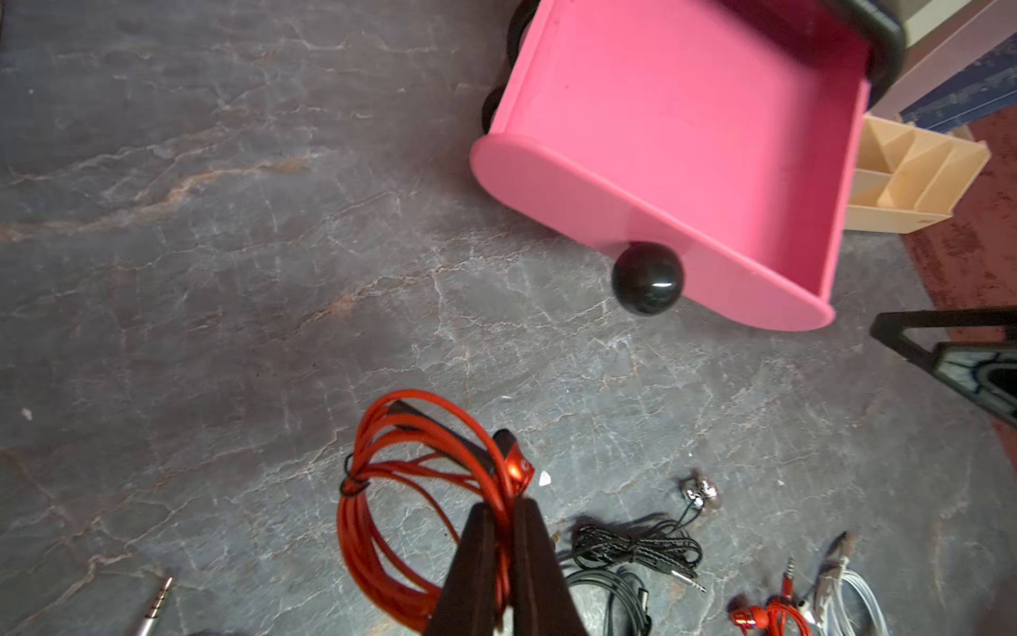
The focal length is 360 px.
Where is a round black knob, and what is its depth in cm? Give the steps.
Position in the image: (648, 276)
Opposite edges: (612, 279), (683, 279)
Apparent size = 683 - 612 = 71 px
True size ≈ 2.8 cm
Distance from the camera = focal length * true size / apparent size = 360 * 2.8 / 71 = 14.2 cm
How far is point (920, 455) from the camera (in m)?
0.373
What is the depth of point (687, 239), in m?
0.141
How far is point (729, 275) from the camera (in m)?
0.153
